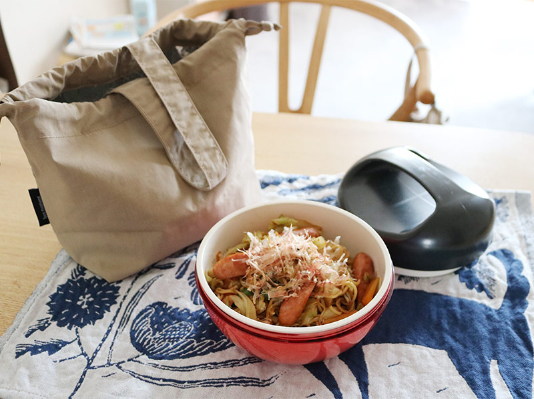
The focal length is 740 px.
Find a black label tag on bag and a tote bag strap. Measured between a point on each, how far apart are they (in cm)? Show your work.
Black label tag on bag: pixel (39, 206), depth ≈ 58.3 cm
Tote bag strap: pixel (182, 115), depth ≈ 59.8 cm
Difference across the image ≈ 13.3 cm
Depth difference = 59.8 - 58.3 = 1.5 cm
Distance = √(difference across the image² + depth difference²) = √(13.3² + 1.5²) = 13.4 cm
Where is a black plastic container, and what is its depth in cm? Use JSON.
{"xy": [419, 210], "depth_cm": 62.0}
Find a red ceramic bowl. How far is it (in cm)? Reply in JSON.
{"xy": [296, 335], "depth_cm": 49.4}
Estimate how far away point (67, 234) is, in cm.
58.0
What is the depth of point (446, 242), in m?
0.580
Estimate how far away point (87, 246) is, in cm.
58.5
